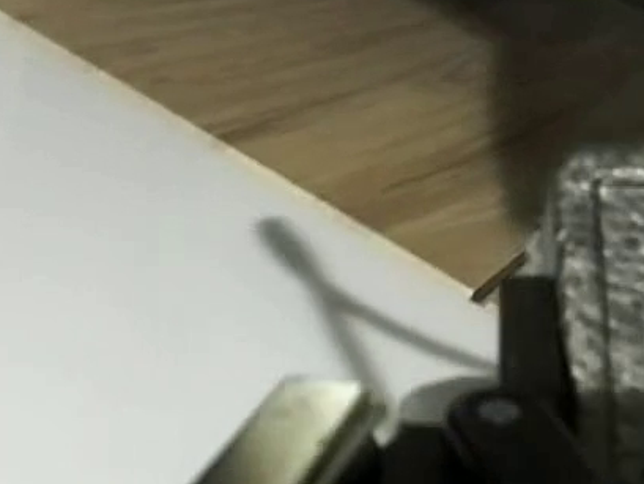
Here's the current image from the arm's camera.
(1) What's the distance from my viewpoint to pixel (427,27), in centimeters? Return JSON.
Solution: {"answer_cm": 100.1}
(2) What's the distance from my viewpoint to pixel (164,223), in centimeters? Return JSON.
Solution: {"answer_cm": 59.8}
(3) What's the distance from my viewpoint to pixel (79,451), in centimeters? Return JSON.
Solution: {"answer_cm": 44.6}
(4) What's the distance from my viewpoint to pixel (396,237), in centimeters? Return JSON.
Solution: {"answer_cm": 65.8}
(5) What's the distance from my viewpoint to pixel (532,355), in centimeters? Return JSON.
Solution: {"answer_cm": 13.4}
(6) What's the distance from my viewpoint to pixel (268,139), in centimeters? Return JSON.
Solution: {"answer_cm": 70.6}
